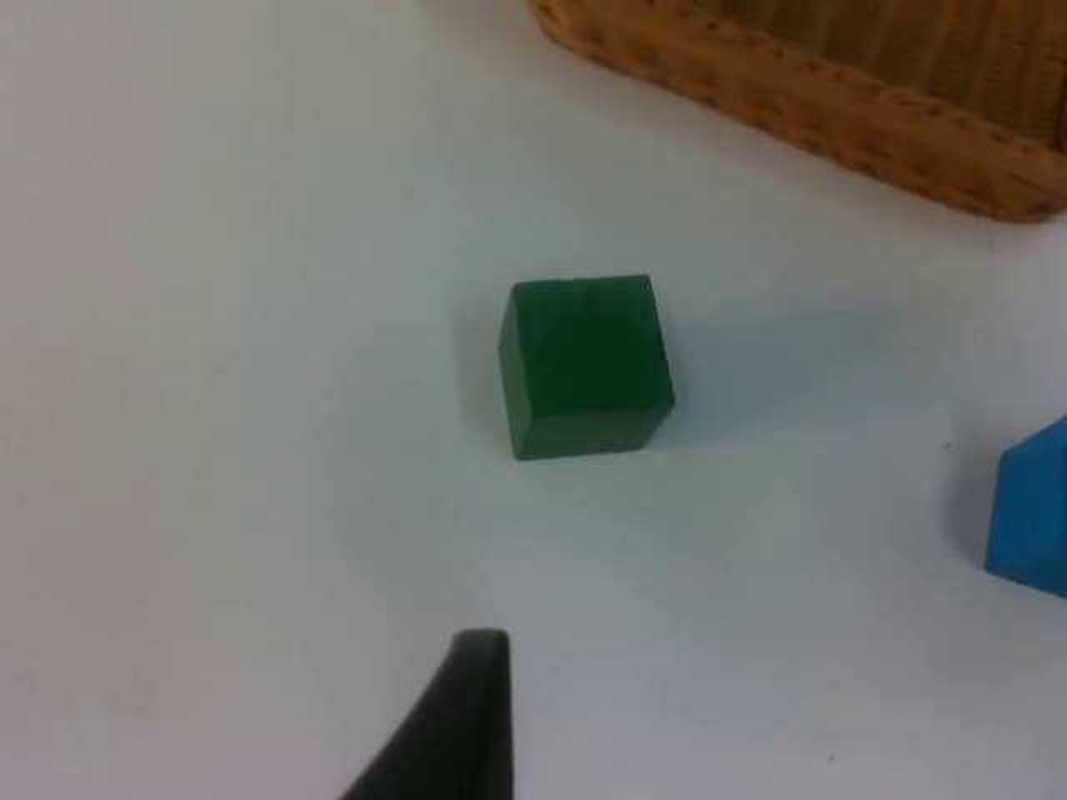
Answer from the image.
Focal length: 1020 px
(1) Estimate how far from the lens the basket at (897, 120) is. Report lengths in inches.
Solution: Its depth is about 14.7 in.
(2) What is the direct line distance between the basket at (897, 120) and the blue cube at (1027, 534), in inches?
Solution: approx 6.1 in
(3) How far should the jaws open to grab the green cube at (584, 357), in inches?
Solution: It's about 2.3 in across.
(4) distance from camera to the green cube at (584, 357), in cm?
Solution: It's roughly 33.6 cm from the lens.
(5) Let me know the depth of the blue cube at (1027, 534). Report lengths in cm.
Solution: The depth is 35.7 cm.
